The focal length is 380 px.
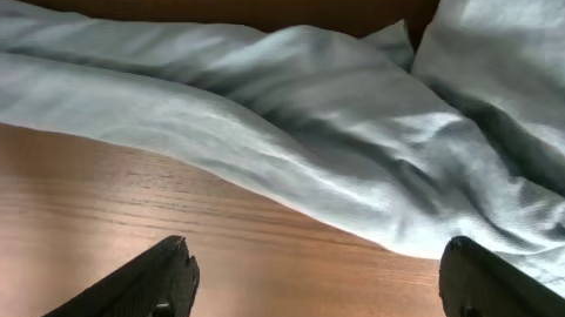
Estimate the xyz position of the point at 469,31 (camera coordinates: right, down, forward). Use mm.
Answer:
(82, -56, 160)

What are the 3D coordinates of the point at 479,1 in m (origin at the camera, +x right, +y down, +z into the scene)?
(0.082, -0.065, 0.152)

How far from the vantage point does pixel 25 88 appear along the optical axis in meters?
0.264

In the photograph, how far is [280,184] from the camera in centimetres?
20.5

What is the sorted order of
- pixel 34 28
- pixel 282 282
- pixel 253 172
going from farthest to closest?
1. pixel 282 282
2. pixel 34 28
3. pixel 253 172

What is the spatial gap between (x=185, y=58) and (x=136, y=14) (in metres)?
0.034

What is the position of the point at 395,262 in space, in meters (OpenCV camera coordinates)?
(0.078, 0.072, 0.257)

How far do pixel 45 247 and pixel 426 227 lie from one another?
0.328 m

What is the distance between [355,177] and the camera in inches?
7.05

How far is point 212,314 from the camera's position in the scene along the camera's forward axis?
0.338 m

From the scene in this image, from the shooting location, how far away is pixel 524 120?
0.153 meters

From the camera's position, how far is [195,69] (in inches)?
8.81

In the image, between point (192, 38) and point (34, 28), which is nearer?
point (192, 38)

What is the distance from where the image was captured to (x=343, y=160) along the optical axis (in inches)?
7.25

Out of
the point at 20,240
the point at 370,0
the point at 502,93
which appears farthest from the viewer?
the point at 20,240

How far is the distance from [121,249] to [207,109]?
0.179m

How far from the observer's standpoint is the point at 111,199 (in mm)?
298

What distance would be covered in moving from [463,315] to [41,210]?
339mm

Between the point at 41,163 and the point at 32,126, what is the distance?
35 mm

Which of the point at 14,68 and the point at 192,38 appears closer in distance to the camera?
the point at 192,38

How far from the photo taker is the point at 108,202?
300 mm

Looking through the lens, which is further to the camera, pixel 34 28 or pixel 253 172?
pixel 34 28

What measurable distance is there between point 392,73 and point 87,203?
251 millimetres
